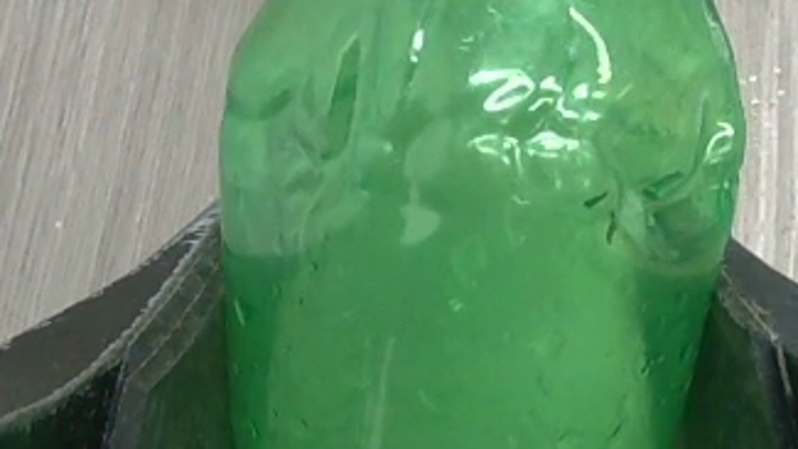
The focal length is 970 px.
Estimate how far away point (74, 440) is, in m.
0.069
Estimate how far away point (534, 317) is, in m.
0.093
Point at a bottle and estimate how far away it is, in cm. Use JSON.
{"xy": [487, 133], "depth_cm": 9.0}
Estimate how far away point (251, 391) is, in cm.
10.5
